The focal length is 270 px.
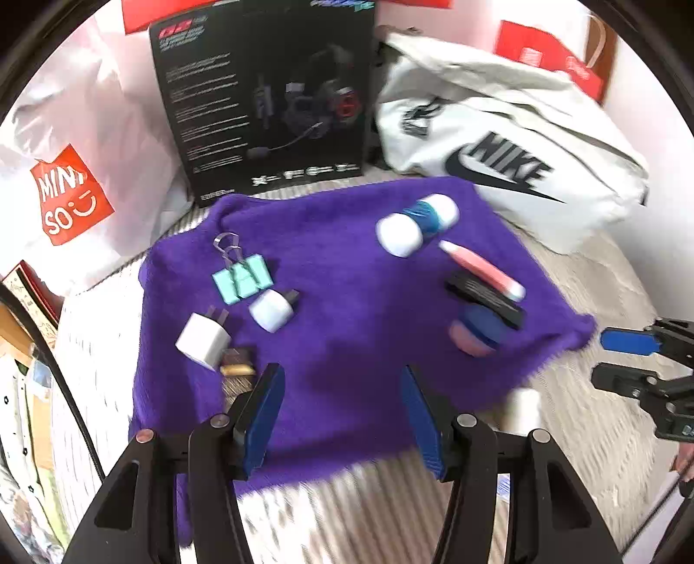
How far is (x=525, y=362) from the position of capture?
17.5cm

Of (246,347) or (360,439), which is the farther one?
(246,347)

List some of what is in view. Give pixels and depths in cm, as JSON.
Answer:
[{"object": "white charger cube", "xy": [204, 341], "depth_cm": 15.9}, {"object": "white Nike bag", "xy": [521, 148], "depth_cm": 19.8}, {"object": "white plug adapter", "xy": [273, 308], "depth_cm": 18.0}, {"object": "teal binder clip", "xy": [243, 278], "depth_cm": 19.9}, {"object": "black headset box", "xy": [269, 96], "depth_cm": 19.0}, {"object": "pink-and-white tube", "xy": [482, 271], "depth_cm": 21.5}]

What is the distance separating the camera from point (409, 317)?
201 mm

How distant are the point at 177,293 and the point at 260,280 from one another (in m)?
0.075

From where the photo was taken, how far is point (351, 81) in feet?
0.650

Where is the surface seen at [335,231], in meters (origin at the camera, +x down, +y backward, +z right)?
(-0.065, -0.243, -0.007)

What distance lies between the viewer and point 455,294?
0.212 metres

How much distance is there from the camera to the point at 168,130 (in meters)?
0.183

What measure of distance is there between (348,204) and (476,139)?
158 millimetres

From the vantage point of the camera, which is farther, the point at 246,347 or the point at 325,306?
the point at 325,306

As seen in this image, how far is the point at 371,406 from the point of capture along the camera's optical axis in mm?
166

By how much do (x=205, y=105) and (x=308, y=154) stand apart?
0.128 m

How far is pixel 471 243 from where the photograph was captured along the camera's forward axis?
24.6cm

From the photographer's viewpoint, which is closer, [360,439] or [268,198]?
[360,439]

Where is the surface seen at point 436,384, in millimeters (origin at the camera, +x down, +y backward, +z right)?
(59, -173, 66)

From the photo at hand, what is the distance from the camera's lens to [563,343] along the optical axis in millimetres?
152

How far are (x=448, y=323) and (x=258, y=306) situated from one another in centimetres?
14.4
